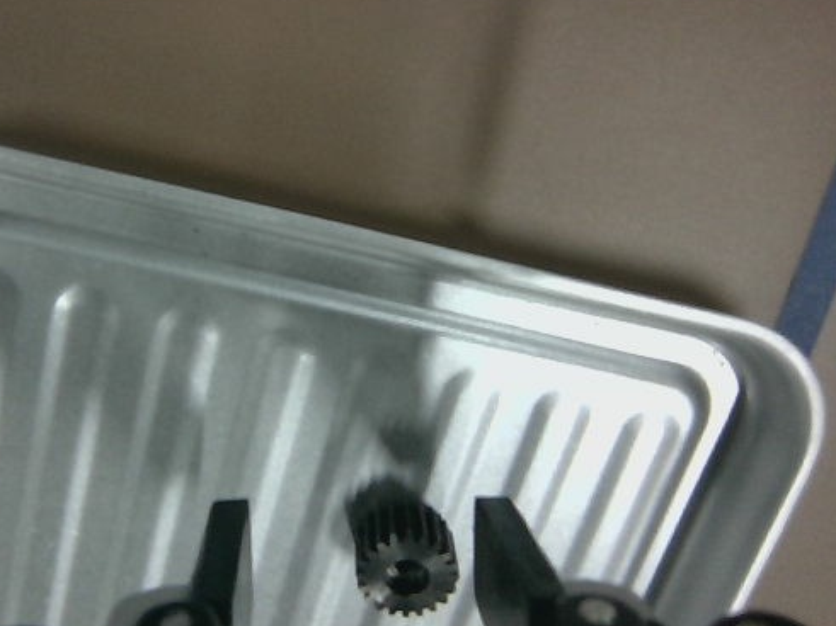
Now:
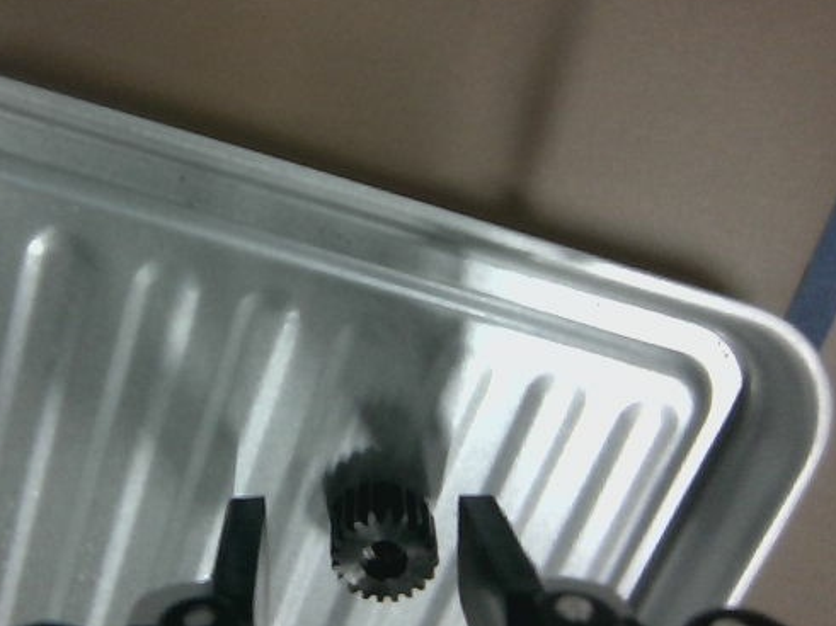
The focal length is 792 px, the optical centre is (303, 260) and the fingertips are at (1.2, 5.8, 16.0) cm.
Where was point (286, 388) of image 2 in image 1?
[305, 420]
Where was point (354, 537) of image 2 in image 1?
[377, 558]
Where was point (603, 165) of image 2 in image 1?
[591, 194]
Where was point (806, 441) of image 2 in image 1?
[802, 442]
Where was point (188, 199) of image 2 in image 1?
[203, 250]
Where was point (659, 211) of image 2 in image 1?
[649, 233]
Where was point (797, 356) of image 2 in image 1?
[789, 363]
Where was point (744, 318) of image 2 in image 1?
[735, 331]
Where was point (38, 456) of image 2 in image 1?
[74, 498]
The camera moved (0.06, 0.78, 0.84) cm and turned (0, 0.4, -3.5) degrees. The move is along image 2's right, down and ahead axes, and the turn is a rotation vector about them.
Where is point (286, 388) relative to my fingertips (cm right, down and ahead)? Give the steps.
Match in image 1: (305, 420)
Lens distortion: small
With the camera's turn undone = (305, 420) rotated by (0, -0.4, 3.5) degrees = (290, 420)
Parallax in y = 420 − 388 = 32 px
Pixels from centre = 420 − 260 = 160 px
Depth = (focal length × move down − pixels from centre × move ahead) / parallax = (792 × 0.78 − 160 × 0.84) / 32 = (617.76 − 134.4) / 32 = 483.36 / 32 = 15.1 cm
Right of the camera = (x − centre x) × depth / focal length = (286 − 303) × 15.1 / 792 = -0.3 cm
Down from the camera = (y − centre y) × depth / focal length = (388 − 260) × 15.1 / 792 = 2.4 cm
From the fingertips = (right, down, depth) − fingertips = (-0.3, 2.4, 15.1) − (1.2, 5.8, 16.0) = (-1.5, -3.4, -0.9) cm
Between the fingers? no
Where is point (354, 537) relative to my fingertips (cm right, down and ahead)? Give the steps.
Match in image 1: (377, 558)
Lens distortion: small
With the camera's turn undone = (377, 558) rotated by (0, -0.4, 3.5) degrees = (353, 562)
Parallax in y = 562 − 537 = 25 px
Pixels from centre = 562 − 260 = 302 px
Depth = (focal length × move down − pixels from centre × move ahead) / parallax = (792 × 0.78 − 302 × 0.84) / 25 = (617.76 − 253.68) / 25 = 364.08 / 25 = 14.6 cm
Right of the camera = (x − centre x) × depth / focal length = (354 − 303) × 14.6 / 792 = 0.9 cm
Down from the camera = (y − centre y) × depth / focal length = (537 − 260) × 14.6 / 792 = 5.1 cm
From the fingertips = (right, down, depth) − fingertips = (0.9, 5.1, 14.6) − (1.2, 5.8, 16.0) = (-0.3, -0.7, -1.4) cm
Between the fingers? yes
